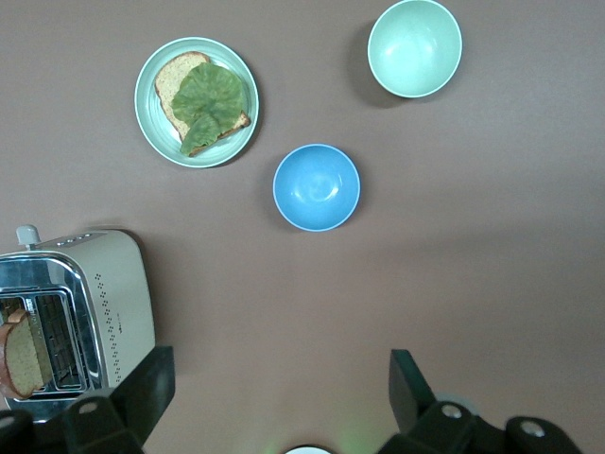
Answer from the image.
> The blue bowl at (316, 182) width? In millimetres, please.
around 136 millimetres
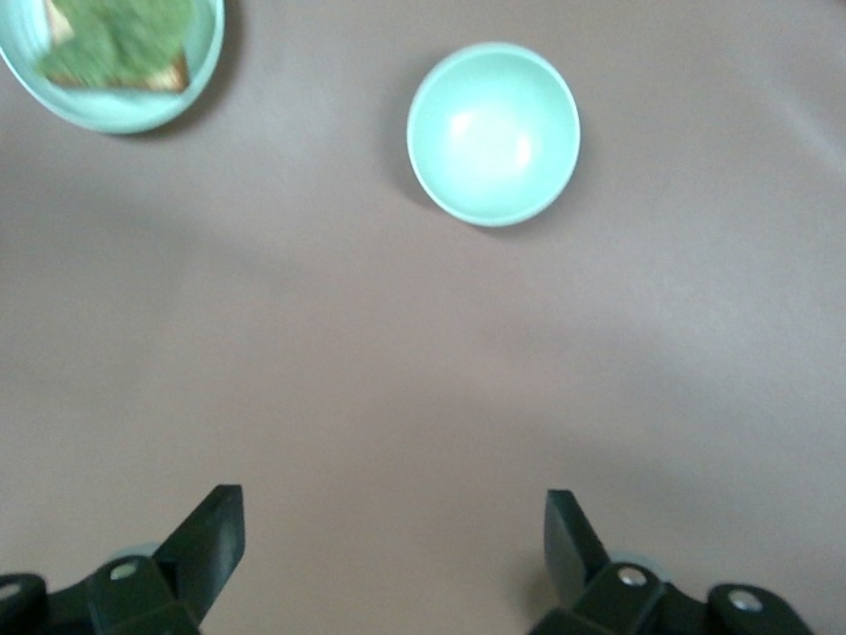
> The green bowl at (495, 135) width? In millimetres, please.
around 137 millimetres
